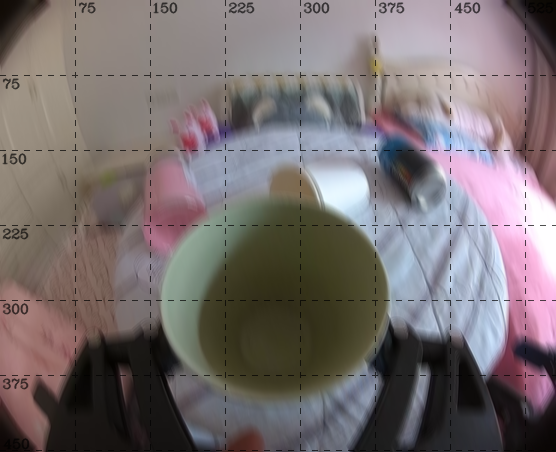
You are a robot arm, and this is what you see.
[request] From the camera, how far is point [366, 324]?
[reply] approx. 0.07 m
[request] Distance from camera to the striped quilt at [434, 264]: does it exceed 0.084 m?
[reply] yes
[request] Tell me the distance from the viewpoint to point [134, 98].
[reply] approx. 1.06 m
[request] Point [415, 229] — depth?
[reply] approx. 0.21 m
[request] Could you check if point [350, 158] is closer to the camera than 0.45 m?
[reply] yes
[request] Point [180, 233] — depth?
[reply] approx. 0.19 m
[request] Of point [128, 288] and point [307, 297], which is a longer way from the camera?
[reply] point [128, 288]
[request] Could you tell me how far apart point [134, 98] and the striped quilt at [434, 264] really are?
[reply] approx. 1.73 m
